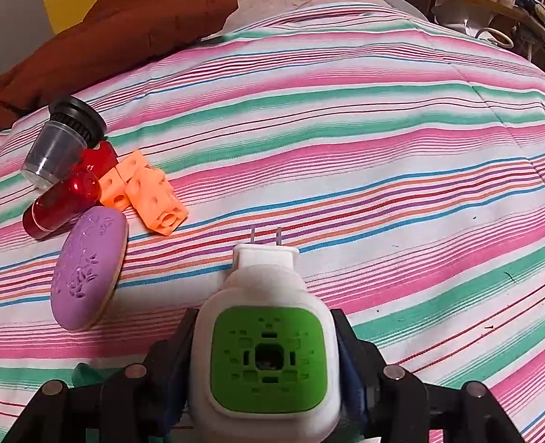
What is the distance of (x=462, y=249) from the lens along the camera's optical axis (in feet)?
0.484

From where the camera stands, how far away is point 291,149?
0.629 ft

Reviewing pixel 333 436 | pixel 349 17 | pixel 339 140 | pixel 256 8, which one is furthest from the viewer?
pixel 256 8

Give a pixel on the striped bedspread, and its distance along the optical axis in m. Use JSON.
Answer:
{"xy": [366, 171], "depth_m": 0.180}

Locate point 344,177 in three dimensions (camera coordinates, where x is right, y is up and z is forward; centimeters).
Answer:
(4.5, 2.8, 17.9)

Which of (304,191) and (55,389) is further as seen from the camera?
(304,191)

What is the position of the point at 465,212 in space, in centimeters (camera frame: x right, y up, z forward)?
(12.5, 0.7, 16.1)

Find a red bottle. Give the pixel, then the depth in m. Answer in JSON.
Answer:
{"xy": [63, 202], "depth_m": 0.143}

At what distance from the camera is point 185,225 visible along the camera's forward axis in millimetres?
167

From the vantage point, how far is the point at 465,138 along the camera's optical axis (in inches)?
7.68

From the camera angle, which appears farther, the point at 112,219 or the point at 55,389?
the point at 112,219

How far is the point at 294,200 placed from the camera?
17.2cm

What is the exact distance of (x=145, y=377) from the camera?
0.067 m

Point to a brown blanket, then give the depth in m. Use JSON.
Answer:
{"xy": [118, 33], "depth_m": 0.231}

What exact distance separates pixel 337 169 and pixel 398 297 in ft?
0.288

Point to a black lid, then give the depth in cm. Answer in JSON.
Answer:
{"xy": [78, 117], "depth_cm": 17.2}

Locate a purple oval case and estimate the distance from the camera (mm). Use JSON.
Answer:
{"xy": [89, 269], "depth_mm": 129}

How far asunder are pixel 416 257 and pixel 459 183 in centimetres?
7.4

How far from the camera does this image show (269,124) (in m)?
0.206

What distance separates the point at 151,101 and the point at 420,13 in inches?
19.02

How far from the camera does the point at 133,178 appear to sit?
162 millimetres

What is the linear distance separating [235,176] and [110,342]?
12.4 centimetres
